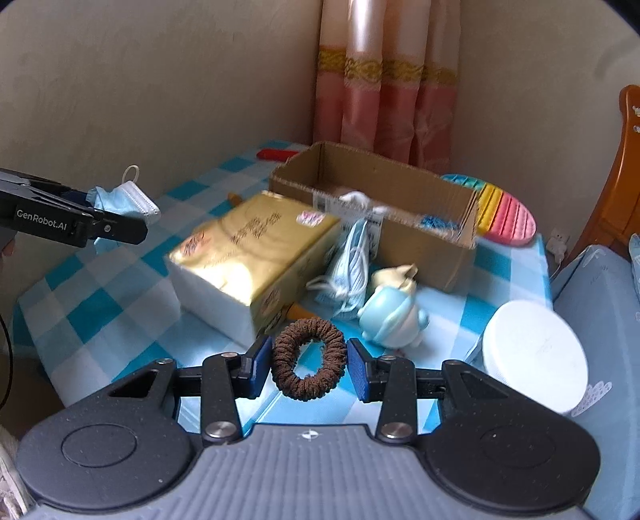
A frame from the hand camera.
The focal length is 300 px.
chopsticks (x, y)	Not in the image.
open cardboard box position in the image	(400, 208)
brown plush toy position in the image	Can't see any brown plush toy.
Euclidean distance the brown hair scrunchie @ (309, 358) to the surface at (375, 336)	0.054 m.
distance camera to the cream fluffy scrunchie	Can't see any cream fluffy scrunchie.
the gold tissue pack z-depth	0.224 m.
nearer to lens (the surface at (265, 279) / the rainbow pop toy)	The surface at (265, 279).
